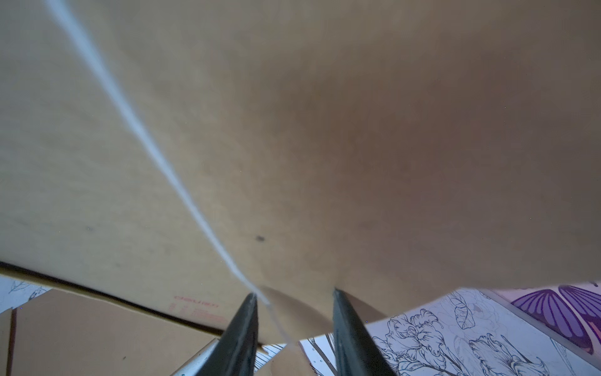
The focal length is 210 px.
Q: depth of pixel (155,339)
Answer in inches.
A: Approximately 11.5 in
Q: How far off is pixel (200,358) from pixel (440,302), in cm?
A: Approximately 39.0 cm
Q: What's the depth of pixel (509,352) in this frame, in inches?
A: Approximately 12.4 in
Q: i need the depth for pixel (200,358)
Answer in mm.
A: Approximately 290 mm
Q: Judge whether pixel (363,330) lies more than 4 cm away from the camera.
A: Yep
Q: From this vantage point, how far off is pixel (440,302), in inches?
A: Approximately 14.4 in
